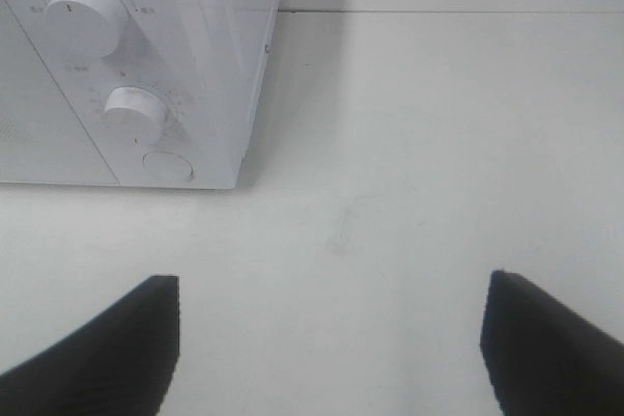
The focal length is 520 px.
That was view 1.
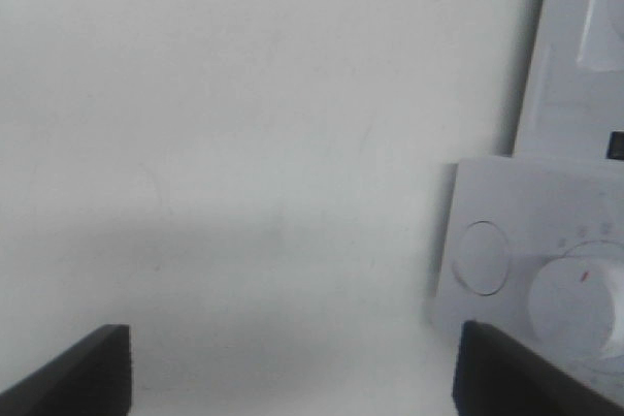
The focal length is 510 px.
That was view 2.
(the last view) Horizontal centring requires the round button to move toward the left.
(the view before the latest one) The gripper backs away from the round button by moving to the right.
